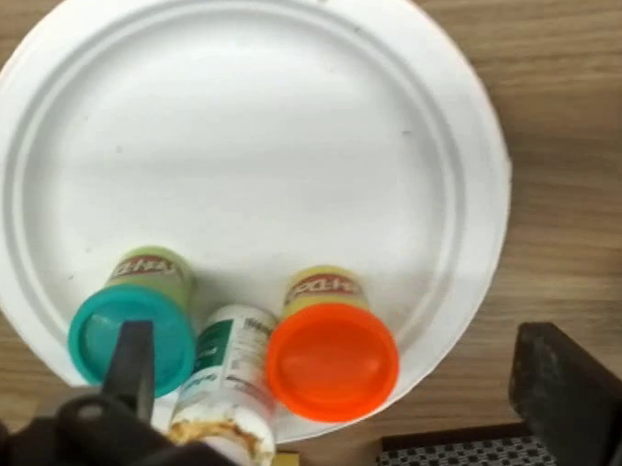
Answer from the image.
The camera depth at the spot at (401, 316) is 0.31 metres.
The direct distance between the spot at (401, 316) and the spot at (14, 398) works out to 0.20 metres.
The Euclidean distance from the spot at (333, 341) to the spot at (470, 409) measures 0.12 metres.
distance from the spot at (570, 105) to the spot at (418, 347) is roughly 0.11 metres
From the look of it, the spot at (333, 341) is 0.26 metres from the camera.
From the lens, the spot at (14, 398) is about 0.33 metres away.
For the spot at (470, 409) versus the spot at (570, 105), closer to the camera is the spot at (570, 105).
